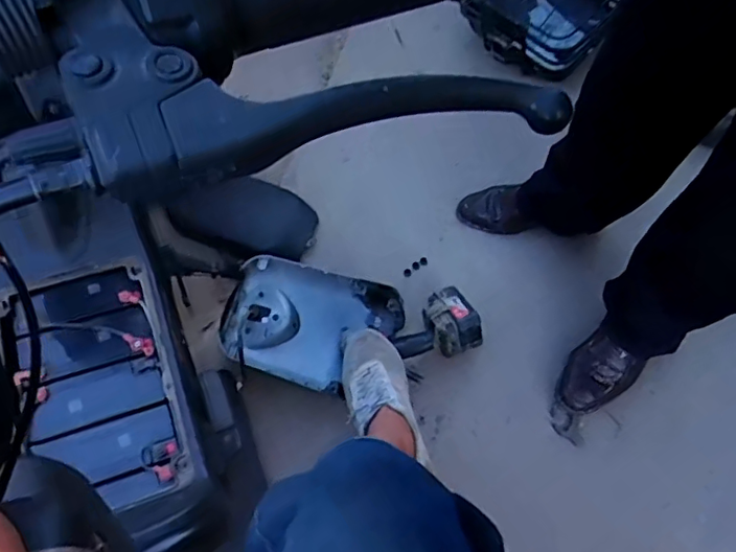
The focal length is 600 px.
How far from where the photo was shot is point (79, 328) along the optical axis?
0.83 meters

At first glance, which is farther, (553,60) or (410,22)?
(410,22)

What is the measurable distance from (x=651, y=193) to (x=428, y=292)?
0.41 m

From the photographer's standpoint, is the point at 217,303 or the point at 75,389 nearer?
the point at 75,389

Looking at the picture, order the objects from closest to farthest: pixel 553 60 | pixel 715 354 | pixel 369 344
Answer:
pixel 369 344
pixel 715 354
pixel 553 60

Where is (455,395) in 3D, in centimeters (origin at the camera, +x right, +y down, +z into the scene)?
(14.9, 20.4, 103.0)

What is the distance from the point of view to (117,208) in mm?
850

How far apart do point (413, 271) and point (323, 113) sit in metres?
0.96

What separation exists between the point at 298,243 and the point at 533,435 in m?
0.55

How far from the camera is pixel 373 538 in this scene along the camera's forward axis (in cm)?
37.5

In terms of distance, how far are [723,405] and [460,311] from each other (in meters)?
0.47

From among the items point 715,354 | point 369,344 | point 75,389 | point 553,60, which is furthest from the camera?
point 553,60

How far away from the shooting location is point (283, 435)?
103.4 cm

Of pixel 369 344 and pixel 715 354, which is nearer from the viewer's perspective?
pixel 369 344

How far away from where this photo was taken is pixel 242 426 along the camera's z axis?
106.5 cm

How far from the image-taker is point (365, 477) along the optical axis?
48.3cm

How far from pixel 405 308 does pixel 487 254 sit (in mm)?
185

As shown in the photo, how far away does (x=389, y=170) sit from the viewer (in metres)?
1.17

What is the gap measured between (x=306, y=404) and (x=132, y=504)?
349mm

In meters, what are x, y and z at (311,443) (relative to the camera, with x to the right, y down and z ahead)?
(-0.096, 0.283, 1.016)

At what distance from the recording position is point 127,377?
810 millimetres

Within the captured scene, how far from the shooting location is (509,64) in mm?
1215

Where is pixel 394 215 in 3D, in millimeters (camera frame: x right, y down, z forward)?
(52, -116, 1165)
